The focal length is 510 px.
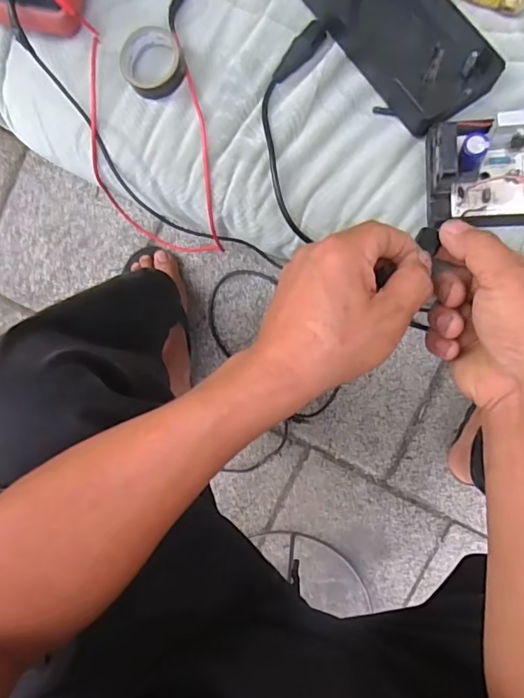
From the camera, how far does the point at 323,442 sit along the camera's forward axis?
2.671 ft

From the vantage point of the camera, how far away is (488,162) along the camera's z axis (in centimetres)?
38.5

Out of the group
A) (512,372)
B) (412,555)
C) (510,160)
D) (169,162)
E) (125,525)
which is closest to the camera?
(125,525)

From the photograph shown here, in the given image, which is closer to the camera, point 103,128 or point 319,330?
point 319,330

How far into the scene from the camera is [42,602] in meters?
0.26

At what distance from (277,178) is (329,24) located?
5.41 inches

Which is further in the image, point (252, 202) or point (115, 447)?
point (252, 202)

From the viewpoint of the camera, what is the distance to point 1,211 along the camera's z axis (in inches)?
32.62

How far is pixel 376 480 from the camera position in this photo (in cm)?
80.4

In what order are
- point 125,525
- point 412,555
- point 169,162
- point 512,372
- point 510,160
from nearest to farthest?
1. point 125,525
2. point 512,372
3. point 510,160
4. point 169,162
5. point 412,555

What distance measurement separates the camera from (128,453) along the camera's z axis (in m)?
0.29

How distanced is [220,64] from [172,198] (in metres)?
0.12

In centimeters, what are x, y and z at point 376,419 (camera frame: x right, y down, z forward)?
(18.1, 11.2, 80.1)

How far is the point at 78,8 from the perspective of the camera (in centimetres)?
40.2

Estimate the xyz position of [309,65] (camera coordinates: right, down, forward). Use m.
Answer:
(0.039, -0.230, 0.411)

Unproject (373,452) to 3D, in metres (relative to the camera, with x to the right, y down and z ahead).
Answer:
(0.176, 0.164, 0.802)

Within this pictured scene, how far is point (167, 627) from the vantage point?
13.94 inches

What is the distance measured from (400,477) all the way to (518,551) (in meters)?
0.50

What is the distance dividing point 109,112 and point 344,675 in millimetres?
456

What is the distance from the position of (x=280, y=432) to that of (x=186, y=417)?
1.774 feet

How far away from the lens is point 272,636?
37.6cm

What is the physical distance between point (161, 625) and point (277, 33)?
0.46 metres

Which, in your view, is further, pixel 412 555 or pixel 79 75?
pixel 412 555
